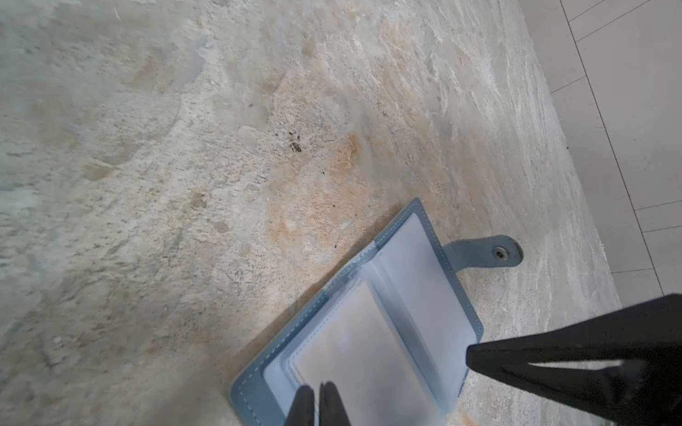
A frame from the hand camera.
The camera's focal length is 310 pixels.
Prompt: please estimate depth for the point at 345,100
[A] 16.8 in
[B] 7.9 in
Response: B

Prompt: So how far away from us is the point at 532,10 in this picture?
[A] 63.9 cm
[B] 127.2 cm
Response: A

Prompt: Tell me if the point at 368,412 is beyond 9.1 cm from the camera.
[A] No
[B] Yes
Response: B

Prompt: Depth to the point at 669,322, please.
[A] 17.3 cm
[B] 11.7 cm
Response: B

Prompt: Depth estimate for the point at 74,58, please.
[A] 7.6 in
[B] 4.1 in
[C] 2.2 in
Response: B

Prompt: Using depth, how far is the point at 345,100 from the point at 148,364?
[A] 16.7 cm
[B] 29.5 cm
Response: A

